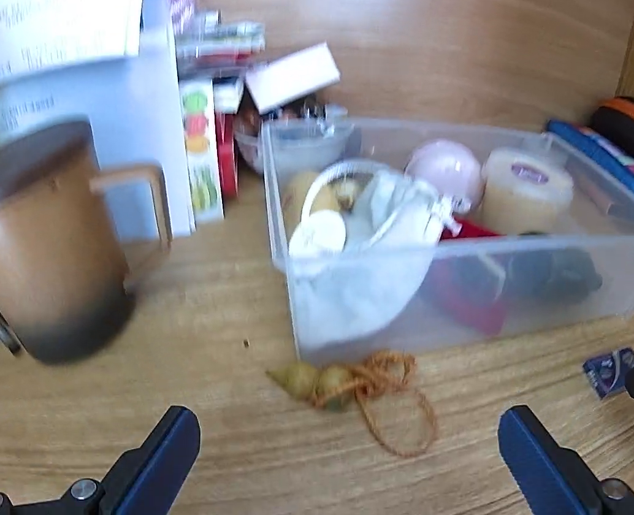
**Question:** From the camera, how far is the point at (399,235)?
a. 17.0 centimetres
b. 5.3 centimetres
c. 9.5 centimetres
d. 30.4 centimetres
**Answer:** a

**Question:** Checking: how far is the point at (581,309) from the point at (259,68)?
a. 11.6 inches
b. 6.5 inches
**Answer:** a

